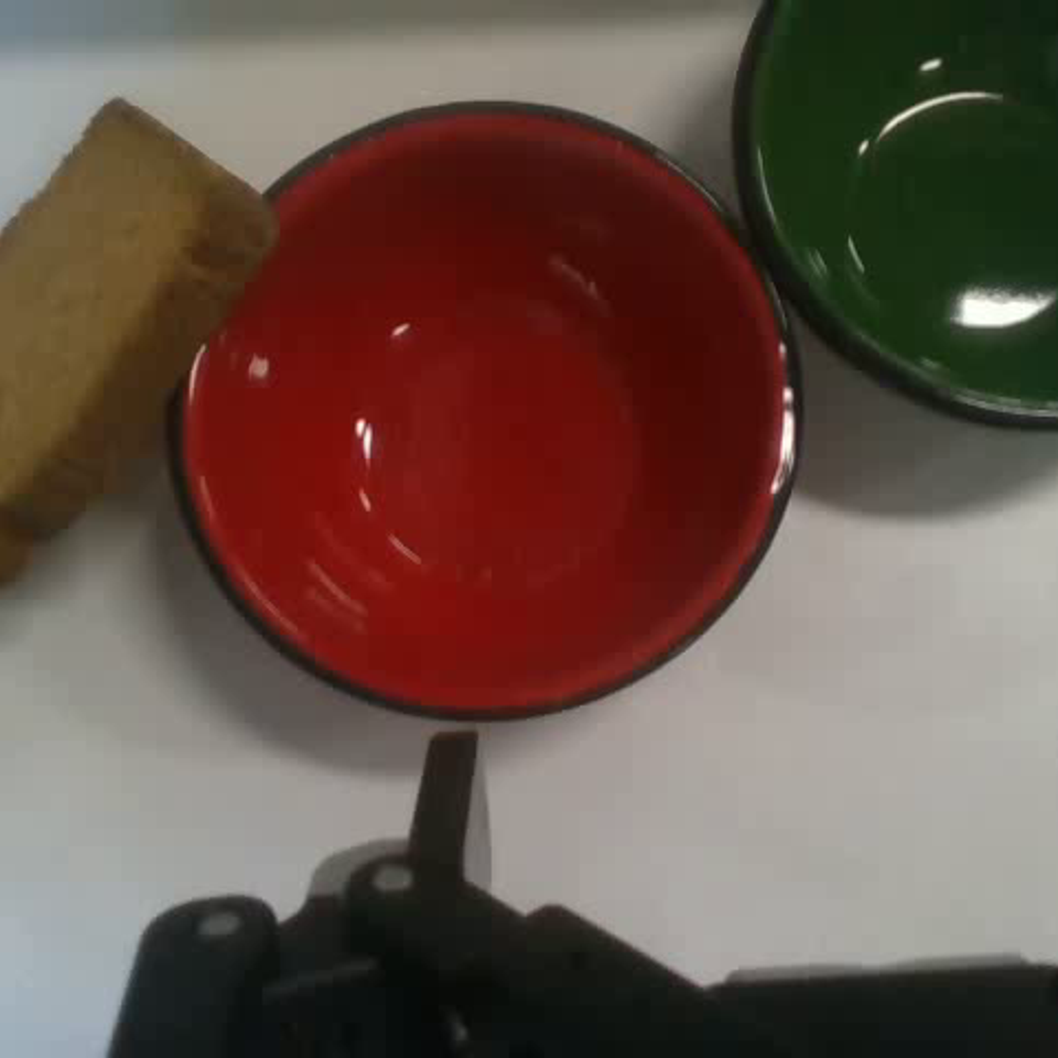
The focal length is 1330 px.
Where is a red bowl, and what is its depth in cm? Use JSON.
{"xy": [483, 408], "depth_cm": 37.8}
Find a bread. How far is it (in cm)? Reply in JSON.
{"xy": [40, 375], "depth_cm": 33.7}
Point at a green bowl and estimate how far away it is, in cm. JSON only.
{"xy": [990, 199], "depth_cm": 38.5}
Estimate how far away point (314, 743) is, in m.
0.37
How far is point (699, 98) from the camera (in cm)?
39.8
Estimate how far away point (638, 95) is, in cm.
39.9
